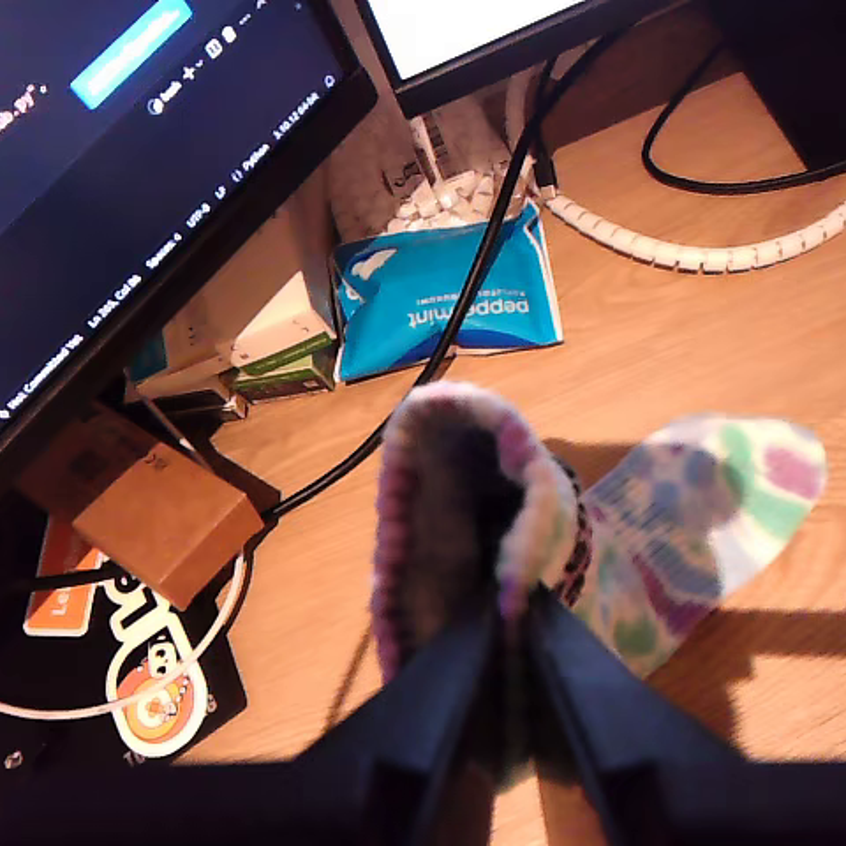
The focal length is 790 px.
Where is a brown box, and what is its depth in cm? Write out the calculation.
Pixel: (164, 512)
Edges: (105, 552), (177, 450)
Size in pixels = √((177 - 105)² + (552 - 450)²) = 125 px
True size ≈ 5.4 cm
Depth = focal length · true size / size in pixels = 790 · 5.4 / 125 = 34.1 cm
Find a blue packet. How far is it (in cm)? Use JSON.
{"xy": [437, 293], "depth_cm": 39.2}
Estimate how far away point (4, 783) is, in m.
0.350
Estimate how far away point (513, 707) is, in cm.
11.7
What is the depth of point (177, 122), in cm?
27.3
